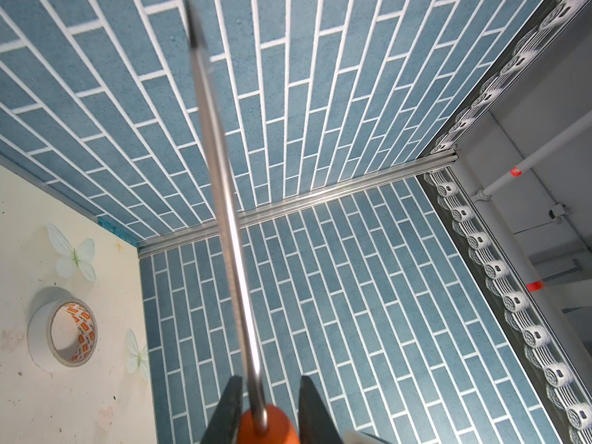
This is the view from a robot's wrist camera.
Operator: camera to the spot at (26, 130) distance pls
Answer in metres.
Robot: 0.31
Operator: The spot at (243, 220) — depth in metres?
Robot: 0.71
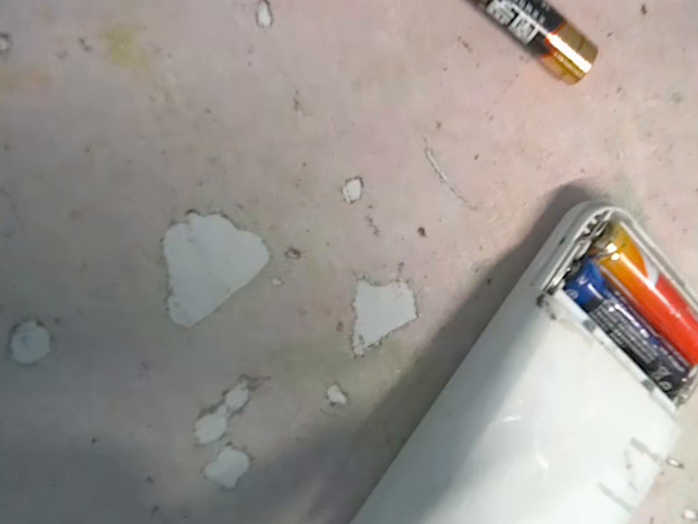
Operator: camera to the spot at (239, 436) distance pls
Answer in metres.
Robot: 0.13
Operator: The spot at (232, 360) — depth in metres?
Robot: 0.13
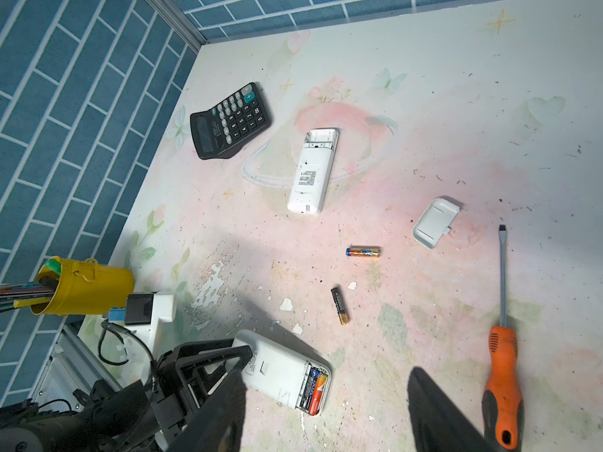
Operator: camera to the spot at (405, 364) distance pls
Answer in metres.
Robot: 0.27
Operator: The spot at (299, 86) — depth in metres?
Robot: 0.47
